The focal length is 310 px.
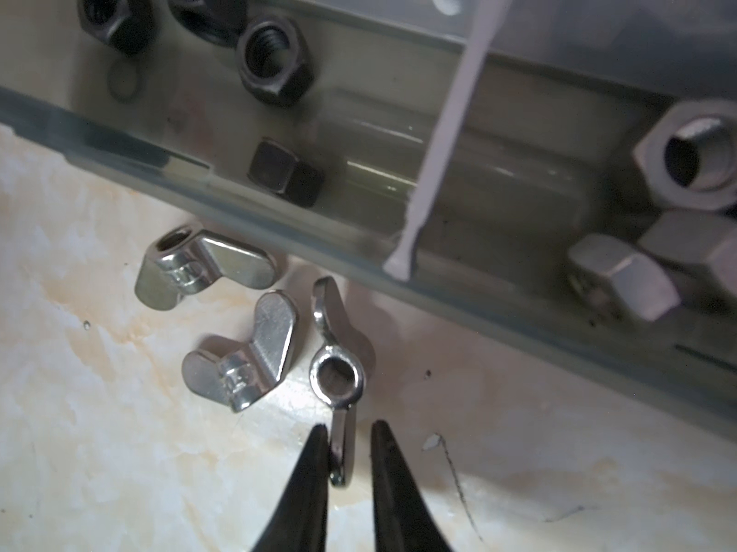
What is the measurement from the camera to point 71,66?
11.6 cm

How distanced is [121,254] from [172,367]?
0.154 feet

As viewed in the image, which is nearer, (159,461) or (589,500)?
(589,500)

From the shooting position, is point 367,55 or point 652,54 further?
point 367,55

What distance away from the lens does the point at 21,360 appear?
0.131 m

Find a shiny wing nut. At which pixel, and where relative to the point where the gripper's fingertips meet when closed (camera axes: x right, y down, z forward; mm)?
[337,377], offset (-5, -20, -3)

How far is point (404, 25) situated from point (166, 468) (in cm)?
17.2

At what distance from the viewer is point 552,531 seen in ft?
0.329

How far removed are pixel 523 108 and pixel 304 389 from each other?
0.108 m

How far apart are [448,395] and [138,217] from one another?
0.130 meters

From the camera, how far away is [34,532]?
0.451 ft

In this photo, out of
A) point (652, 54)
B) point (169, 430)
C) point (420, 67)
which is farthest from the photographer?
point (169, 430)

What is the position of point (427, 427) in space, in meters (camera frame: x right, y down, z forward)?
(0.019, 0.046, 0.104)

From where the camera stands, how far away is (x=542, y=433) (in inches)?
3.88

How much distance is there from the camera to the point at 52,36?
11.6cm

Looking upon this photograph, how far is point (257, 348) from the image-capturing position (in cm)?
9.7

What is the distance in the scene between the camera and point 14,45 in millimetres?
120

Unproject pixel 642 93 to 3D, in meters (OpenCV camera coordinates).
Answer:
(0.072, -0.045, 0.085)
